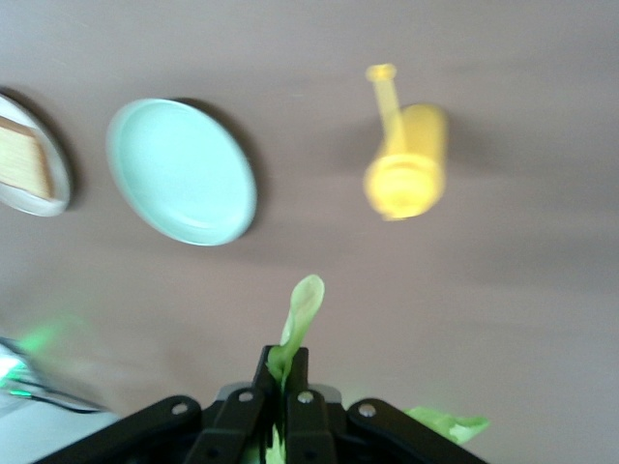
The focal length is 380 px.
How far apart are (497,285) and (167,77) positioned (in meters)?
0.454

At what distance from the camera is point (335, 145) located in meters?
0.409

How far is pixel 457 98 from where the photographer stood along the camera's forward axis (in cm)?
34.6

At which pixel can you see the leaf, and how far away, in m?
[305,304], 0.159 m

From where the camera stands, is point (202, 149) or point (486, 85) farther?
point (202, 149)

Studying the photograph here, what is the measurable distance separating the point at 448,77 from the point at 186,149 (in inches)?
12.26

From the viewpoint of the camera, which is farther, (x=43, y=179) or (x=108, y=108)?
(x=43, y=179)

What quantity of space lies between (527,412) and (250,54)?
1.960ft

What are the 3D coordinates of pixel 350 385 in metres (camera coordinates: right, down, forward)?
(0.065, 0.256, 0.628)

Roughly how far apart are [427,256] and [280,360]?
1.111ft

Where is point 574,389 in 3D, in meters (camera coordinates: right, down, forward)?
(0.342, 0.203, 0.484)

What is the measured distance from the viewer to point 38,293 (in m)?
0.804

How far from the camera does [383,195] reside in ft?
0.851

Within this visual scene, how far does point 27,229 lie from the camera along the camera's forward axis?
2.253ft

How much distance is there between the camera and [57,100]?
498 millimetres

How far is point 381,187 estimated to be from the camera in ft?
0.851

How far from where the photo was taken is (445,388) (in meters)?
0.560

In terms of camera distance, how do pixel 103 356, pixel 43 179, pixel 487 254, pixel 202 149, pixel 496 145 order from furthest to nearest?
pixel 103 356 → pixel 43 179 → pixel 202 149 → pixel 487 254 → pixel 496 145
